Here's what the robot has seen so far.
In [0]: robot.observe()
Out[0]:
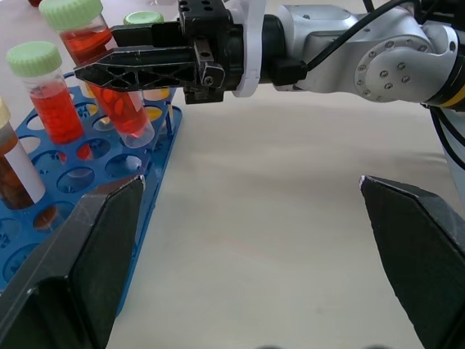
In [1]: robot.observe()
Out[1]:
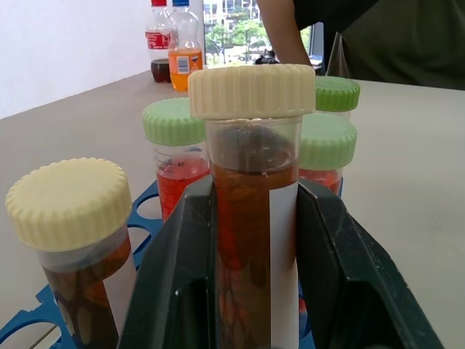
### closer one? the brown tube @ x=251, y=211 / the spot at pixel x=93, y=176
brown tube @ x=251, y=211

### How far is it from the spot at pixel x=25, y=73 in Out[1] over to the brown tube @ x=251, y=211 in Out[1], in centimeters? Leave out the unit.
73.5

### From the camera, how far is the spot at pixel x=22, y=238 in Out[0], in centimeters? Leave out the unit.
20.0

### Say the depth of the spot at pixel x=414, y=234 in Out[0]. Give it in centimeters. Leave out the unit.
7.7

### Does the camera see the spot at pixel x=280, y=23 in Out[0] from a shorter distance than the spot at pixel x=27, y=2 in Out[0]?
yep

